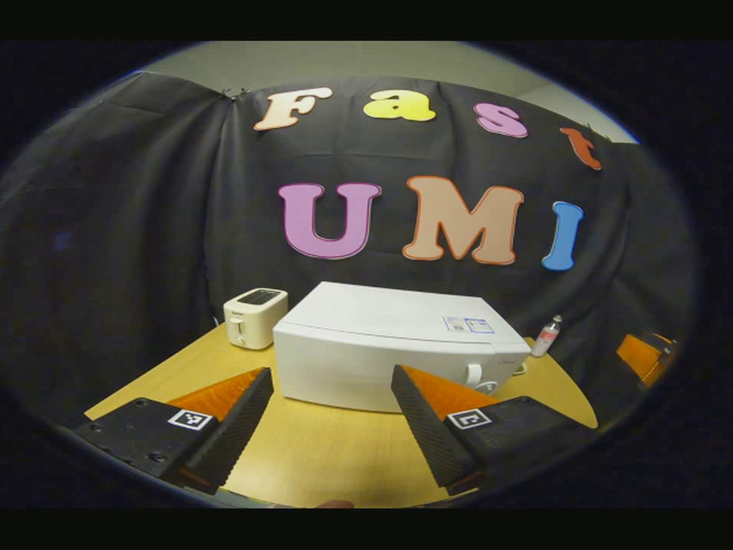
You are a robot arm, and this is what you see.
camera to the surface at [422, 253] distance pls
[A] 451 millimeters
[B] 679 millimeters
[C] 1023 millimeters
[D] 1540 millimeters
B
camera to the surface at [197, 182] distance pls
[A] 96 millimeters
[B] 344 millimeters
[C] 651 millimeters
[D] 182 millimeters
C
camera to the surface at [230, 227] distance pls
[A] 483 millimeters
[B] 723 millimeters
B
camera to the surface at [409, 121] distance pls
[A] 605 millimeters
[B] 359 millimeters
A
